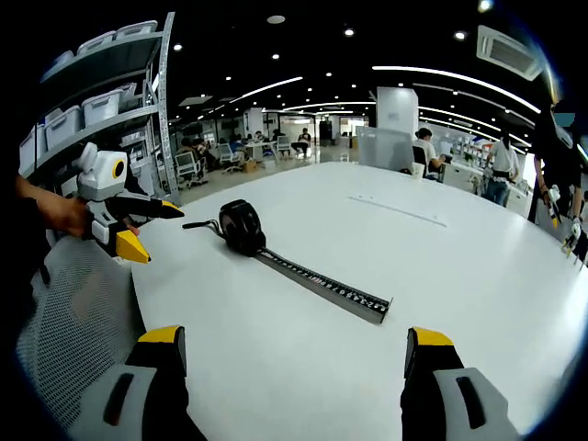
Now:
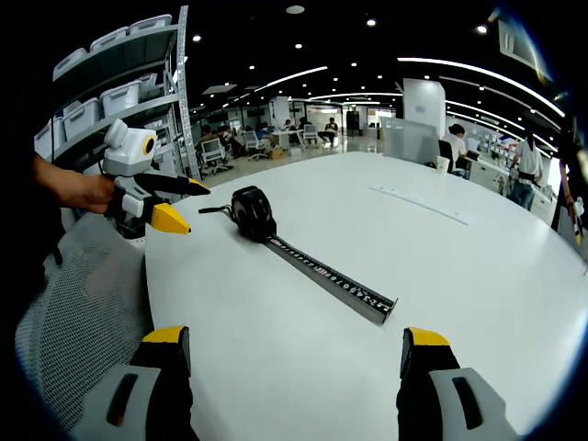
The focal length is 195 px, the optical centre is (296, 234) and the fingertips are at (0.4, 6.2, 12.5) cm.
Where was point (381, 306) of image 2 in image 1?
[378, 307]
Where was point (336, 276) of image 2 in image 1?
[331, 283]
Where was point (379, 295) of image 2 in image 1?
[375, 297]
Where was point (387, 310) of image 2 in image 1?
[384, 310]
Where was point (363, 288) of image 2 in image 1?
[358, 293]
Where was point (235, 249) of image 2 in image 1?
[224, 262]
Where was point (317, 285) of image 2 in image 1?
[311, 292]
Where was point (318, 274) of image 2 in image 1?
[312, 282]
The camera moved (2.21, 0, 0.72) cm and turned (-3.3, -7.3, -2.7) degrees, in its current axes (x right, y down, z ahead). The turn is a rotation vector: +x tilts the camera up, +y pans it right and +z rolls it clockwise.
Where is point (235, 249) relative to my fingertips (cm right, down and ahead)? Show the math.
In image 1: (224, 262)
Lens distortion: too large to triangulate
Estimated depth ≈ 30.2 cm
Right of the camera ≈ -9.8 cm
Down from the camera ≈ 2.4 cm
From the fingertips = (right, down, depth) − fingertips = (-9.8, 2.4, 30.2) − (0.4, 6.2, 12.5) = (-10.2, -3.8, 17.7) cm
Is that point where the fingertips would close? no
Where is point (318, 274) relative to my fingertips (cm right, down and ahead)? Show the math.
In image 1: (312, 282)
Lens distortion: small
Corrected for the turn = (312, 282) rotated by (3.3, 7.3, 2.7) degrees = (335, 272)
Parallax in x = 335 − 318 = 17 px
Pixels from centre = 335 − 296 = 39 px
Depth = (focal length × move right − pixels from centre × move ahead) / parallax = (195 × 2.21 − 39 × 0.72) / 17 = (430.95 − 28.08) / 17 = 402.87 / 17 = 23.7 cm
Right of the camera = (x − centre x) × depth / focal length = (318 − 296) × 23.7 / 195 = 2.7 cm
Down from the camera = (y − centre y) × depth / focal length = (274 − 234) × 23.7 / 195 = 4.9 cm
From the fingertips = (right, down, depth) − fingertips = (2.7, 4.9, 23.7) − (0.4, 6.2, 12.5) = (2.3, -1.3, 11.2) cm
Is that point where the fingertips would close? no
